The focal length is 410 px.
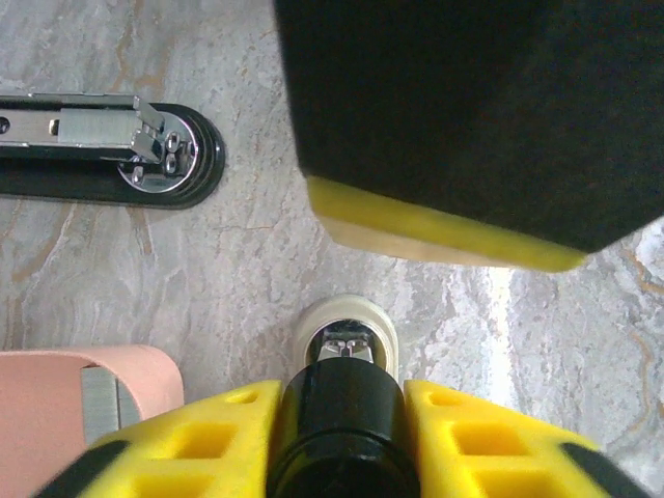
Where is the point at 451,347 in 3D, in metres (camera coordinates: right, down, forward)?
(0.041, 0.035, 0.147)

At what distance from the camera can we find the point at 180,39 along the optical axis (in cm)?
15.0

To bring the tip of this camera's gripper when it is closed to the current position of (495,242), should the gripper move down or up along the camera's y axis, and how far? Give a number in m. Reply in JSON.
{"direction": "up", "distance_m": 0.036}

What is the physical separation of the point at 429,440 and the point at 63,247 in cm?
14.4

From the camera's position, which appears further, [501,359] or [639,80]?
[501,359]

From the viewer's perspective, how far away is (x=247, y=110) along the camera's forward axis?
149 millimetres

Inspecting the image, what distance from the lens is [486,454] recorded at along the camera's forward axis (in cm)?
6.7

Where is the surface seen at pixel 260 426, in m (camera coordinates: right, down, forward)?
(-0.014, 0.032, 0.073)

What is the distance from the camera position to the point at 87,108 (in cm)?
11.7

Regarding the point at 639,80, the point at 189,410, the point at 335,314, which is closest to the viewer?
the point at 639,80

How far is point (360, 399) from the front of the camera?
0.08 m

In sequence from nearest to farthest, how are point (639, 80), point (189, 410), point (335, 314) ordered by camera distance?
point (639, 80)
point (189, 410)
point (335, 314)

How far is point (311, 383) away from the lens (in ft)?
0.28

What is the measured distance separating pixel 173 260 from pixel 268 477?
0.10 metres

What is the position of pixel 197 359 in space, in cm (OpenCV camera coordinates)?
(-5.0, 4.0, 14.6)

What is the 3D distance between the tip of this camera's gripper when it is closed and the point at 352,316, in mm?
45

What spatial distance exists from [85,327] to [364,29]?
6.12 inches

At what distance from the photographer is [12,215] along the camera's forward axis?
0.486 ft

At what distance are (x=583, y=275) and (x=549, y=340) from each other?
0.03 meters

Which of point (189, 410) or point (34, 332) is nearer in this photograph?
point (189, 410)

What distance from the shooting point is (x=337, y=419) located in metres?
0.07

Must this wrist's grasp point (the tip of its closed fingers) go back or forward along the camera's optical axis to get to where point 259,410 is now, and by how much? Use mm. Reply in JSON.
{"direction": "back", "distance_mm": 17}

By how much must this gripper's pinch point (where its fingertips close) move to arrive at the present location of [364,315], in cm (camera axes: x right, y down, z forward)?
(0.8, -1.3, 4.5)

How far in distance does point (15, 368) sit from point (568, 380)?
0.653 ft

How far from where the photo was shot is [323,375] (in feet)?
0.29

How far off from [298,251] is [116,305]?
2.72 inches

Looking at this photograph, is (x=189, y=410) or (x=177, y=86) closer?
(x=189, y=410)
